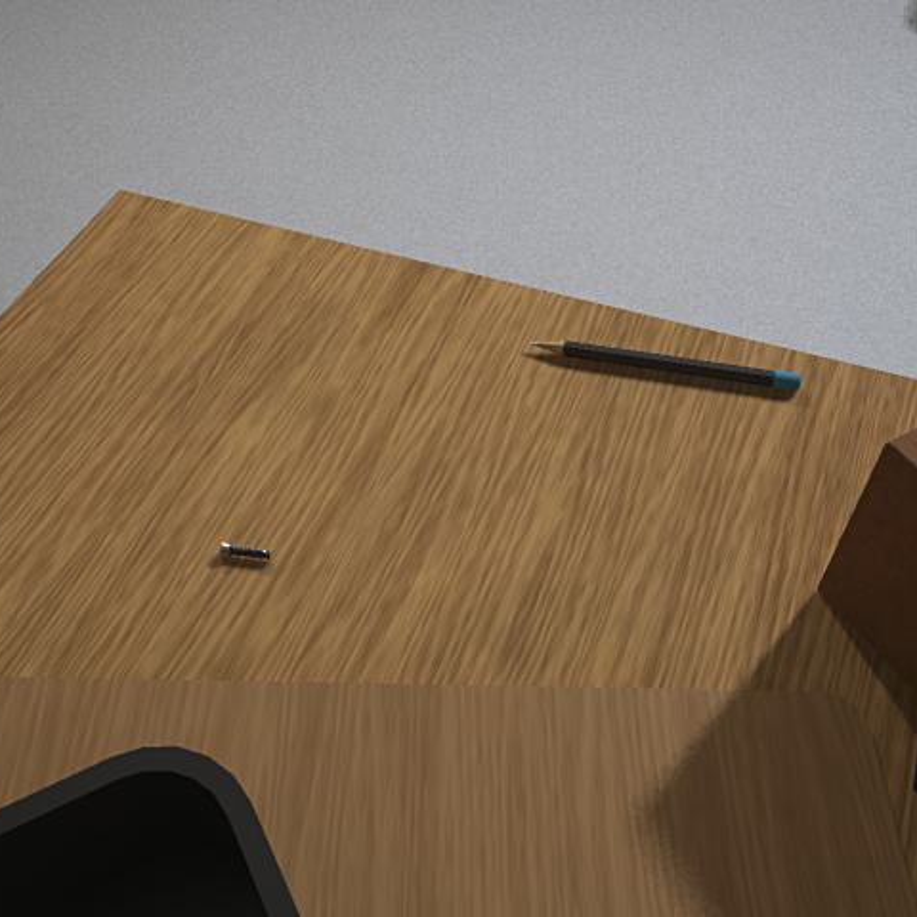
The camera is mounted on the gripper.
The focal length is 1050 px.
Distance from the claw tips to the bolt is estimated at 35 centimeters.
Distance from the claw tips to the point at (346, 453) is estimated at 38 centimeters.
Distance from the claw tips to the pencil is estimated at 42 centimeters.
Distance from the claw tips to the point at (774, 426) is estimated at 42 centimeters.
